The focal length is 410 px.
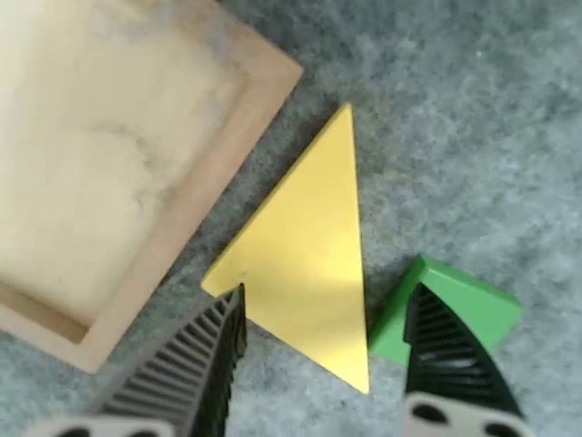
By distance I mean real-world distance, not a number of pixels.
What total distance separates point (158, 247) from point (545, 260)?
12.4 centimetres

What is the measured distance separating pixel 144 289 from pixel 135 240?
1.7 centimetres

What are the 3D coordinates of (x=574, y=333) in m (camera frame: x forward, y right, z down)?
(0.148, 0.102, 0.038)

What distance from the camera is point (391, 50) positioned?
0.105 metres

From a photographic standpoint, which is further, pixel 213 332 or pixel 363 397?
pixel 363 397

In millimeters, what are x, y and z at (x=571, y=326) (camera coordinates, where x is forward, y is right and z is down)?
(147, 100, 35)

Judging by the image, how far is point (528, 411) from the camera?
0.164 metres

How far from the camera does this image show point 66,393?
156 millimetres

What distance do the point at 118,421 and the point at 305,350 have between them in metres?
0.077

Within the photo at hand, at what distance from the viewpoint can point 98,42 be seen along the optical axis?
10.3 cm

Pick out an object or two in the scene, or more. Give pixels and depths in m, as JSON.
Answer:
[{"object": "yellow triangle", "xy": [305, 247], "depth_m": 0.126}]

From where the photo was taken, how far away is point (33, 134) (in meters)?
0.113

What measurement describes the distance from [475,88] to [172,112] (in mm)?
81

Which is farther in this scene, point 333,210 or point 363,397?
point 363,397

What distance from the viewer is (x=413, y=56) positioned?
10.6cm

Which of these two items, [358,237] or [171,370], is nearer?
[171,370]

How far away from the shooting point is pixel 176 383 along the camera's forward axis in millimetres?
84

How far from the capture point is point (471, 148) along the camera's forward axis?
0.384ft
